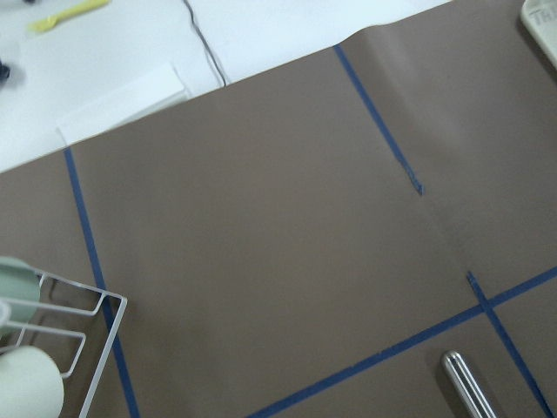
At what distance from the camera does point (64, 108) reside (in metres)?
0.694

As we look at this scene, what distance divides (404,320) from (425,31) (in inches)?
16.43

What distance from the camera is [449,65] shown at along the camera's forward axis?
573 mm

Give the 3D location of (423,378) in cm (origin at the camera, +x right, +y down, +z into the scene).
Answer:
(15.6, 18.0, 43.7)

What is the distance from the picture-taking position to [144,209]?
1.693 ft

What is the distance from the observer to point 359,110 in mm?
554

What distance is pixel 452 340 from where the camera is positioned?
0.449 meters

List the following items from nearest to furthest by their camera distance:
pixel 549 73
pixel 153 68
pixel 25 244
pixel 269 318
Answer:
pixel 269 318, pixel 25 244, pixel 549 73, pixel 153 68

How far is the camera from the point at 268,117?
555 millimetres

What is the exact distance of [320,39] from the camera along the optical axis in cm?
70.4

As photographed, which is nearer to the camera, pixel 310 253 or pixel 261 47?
pixel 310 253

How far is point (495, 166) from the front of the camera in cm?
51.8

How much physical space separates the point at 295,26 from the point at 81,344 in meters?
0.603

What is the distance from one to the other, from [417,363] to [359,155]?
259mm

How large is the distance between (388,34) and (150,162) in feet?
1.276

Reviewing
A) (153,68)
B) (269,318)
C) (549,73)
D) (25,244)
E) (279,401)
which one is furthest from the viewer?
(153,68)

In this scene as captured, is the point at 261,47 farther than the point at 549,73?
Yes

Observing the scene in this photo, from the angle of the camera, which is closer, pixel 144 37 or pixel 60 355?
pixel 60 355

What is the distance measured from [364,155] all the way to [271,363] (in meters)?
0.282

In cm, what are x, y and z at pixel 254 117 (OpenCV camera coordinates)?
(-3.3, -12.8, 55.6)

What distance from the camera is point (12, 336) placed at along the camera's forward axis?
466 mm

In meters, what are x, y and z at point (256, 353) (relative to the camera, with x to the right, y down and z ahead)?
(-0.025, 0.159, 0.452)

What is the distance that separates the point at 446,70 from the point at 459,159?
13.9 centimetres
